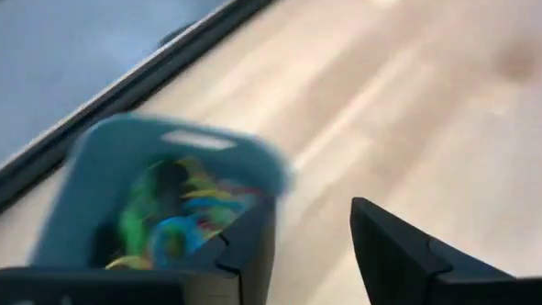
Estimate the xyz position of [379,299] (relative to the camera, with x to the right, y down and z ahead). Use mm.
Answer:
(30, 41, 80)

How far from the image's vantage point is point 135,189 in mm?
253

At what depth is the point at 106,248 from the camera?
0.722 ft

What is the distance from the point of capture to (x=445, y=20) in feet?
1.219

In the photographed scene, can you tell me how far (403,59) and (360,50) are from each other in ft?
0.171

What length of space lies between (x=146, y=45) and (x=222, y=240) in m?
0.278

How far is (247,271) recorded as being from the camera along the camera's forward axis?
0.209ft

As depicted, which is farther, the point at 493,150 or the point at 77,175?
the point at 493,150

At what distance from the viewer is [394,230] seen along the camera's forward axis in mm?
76

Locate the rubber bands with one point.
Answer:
(179, 211)

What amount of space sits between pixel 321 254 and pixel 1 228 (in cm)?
26.7

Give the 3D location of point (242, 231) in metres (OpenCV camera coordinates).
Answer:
(-0.007, 0.021, 0.076)

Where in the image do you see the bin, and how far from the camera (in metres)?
(90, 165), 0.203 metres

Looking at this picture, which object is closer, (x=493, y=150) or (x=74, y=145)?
(x=74, y=145)

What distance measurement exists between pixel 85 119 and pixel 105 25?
0.107m

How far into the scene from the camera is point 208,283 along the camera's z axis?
0.042 meters

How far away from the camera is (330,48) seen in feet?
1.100

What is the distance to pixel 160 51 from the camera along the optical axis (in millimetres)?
289

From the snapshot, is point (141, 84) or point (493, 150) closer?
point (141, 84)
